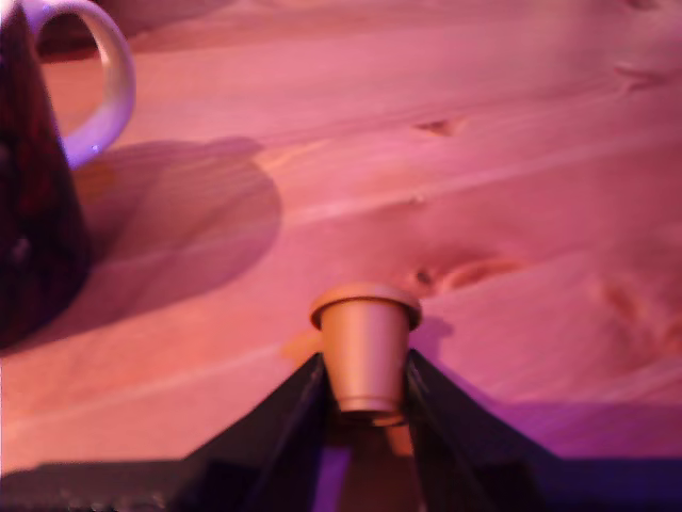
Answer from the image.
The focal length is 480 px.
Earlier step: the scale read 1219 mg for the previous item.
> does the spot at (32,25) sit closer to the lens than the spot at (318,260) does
yes
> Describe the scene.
A dark gripper reaches in from the bottom, with its fingers around a small orange-tan, cup-shaped piece on a wooden surface. A dark mug with a pale handle stands at the left, partly out of view. Pinkish-purple light tints the wood, which shows knots and grain.
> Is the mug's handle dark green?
No, the mug's handle is pale, close to white, with a purplish tint from the light.
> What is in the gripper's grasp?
A small orange-tan, cup-shaped capsule
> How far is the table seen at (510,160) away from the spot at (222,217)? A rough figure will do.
13 cm
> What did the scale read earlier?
The scale read 1219 mg for the previous item.
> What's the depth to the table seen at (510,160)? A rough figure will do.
21 cm
